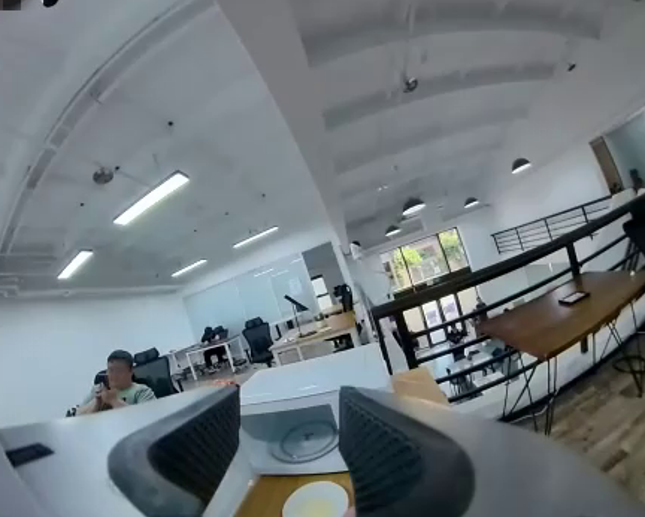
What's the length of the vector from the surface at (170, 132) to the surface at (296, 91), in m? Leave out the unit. 2.29
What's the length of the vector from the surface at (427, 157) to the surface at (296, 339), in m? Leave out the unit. 4.55
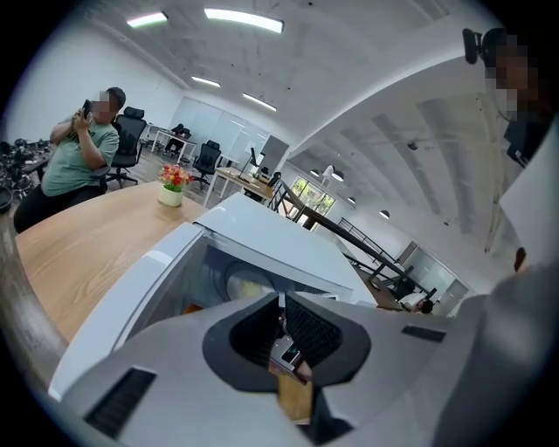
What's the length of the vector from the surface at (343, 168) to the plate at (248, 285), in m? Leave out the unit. 6.07
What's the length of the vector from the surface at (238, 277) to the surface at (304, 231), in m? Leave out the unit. 0.26
